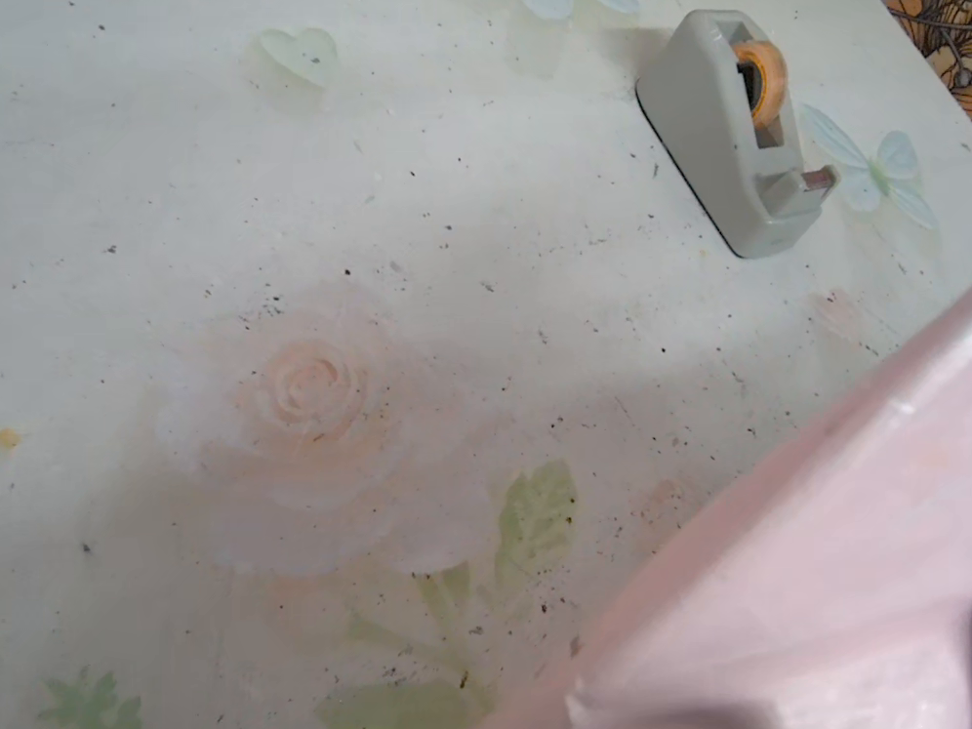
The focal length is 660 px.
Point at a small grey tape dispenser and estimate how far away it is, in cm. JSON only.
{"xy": [741, 124], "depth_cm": 33.3}
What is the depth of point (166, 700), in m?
0.182
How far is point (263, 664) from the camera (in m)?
0.194
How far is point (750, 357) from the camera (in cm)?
32.3
